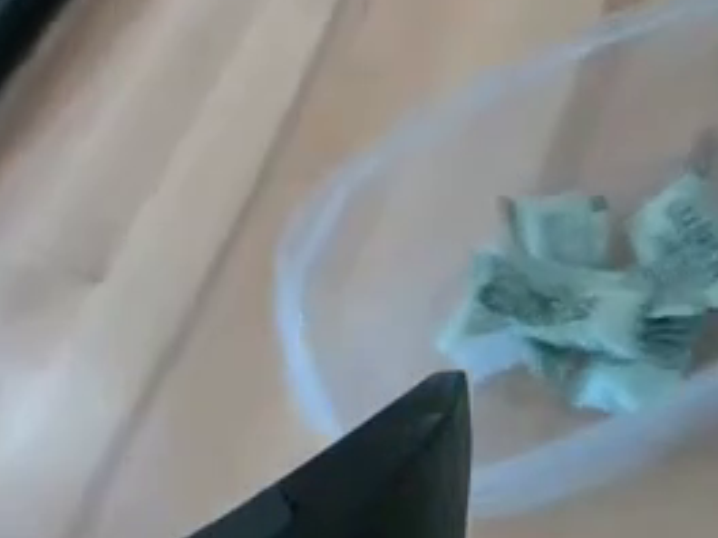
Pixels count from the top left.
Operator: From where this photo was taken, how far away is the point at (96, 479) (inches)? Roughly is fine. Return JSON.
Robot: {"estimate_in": 10}
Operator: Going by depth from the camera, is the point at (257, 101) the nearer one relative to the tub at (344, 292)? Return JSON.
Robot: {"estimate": false}
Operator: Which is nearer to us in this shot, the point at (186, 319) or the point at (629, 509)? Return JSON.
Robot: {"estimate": "point at (629, 509)"}
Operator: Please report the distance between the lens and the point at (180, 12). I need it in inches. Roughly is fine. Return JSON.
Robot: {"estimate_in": 14}
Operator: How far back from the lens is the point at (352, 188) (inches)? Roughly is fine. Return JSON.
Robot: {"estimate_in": 11}
